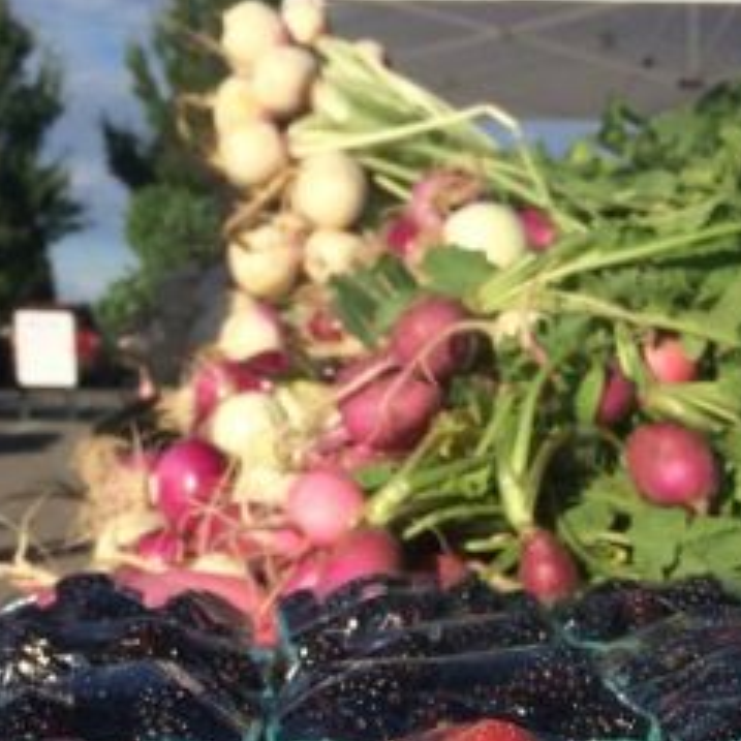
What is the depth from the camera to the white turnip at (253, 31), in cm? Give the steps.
Edge pixels: (221, 52), (277, 11)
True size across the view ≈ 5.4 cm
Size in pixels = √((277 − 221)² + (52 − 11)²) = 69 px
Focal length ≈ 1580 px
Depth = focal length × true size ÷ size in pixels = 1580 × 5.4 ÷ 69 = 123.7 cm
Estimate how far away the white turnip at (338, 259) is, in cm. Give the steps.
Edge pixels: (302, 253), (366, 253)
True size across the view ≈ 4.5 cm
Size in pixels = 366 − 302 = 64 px
Depth = focal length × true size ÷ size in pixels = 1580 × 4.5 ÷ 64 = 111.1 cm
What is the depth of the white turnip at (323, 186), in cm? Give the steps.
Edge pixels: (329, 150), (329, 229)
True size across the view ≈ 5.7 cm
Size in pixels = 229 − 150 = 79 px
Depth = focal length × true size ÷ size in pixels = 1580 × 5.7 ÷ 79 = 114.0 cm
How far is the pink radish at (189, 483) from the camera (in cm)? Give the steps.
Edge pixels: (213, 445), (157, 510)
True size across the view ≈ 5.2 cm
Size in pixels = √((213 − 157)² + (510 − 445)²) = 86 px
Depth = focal length × true size ÷ size in pixels = 1580 × 5.2 ÷ 86 = 95.5 cm
